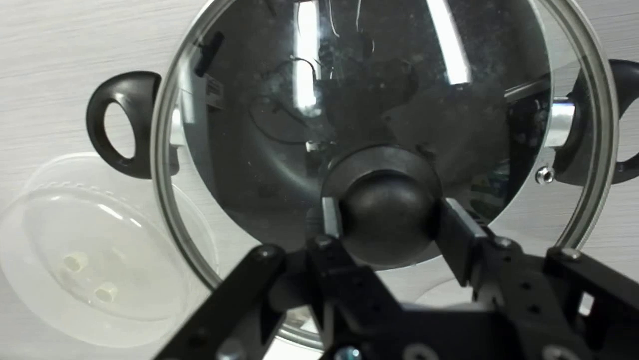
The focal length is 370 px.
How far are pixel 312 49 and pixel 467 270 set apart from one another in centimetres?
13.5

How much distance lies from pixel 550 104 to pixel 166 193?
22.8 cm

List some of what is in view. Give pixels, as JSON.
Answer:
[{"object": "glass lid", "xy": [369, 115]}]

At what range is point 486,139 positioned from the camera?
21.1 centimetres

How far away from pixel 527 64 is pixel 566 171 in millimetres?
72

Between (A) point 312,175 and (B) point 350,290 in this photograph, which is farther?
(A) point 312,175

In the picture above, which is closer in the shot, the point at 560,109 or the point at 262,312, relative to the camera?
the point at 262,312

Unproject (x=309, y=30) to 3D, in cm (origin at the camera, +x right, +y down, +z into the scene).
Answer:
(-0.6, -8.1, 19.6)

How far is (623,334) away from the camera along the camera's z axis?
0.10 m

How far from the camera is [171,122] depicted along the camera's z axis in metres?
0.21

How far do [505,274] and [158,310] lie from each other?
44.3cm

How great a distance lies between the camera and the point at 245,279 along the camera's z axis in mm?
104

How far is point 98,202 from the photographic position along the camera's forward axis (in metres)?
0.38

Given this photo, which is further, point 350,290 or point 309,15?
point 309,15

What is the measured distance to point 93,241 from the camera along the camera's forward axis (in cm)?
39.9

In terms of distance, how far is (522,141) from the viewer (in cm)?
21.2

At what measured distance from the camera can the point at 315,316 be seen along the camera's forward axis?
123mm

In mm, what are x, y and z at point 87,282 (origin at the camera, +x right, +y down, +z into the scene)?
(-275, 119, 434)
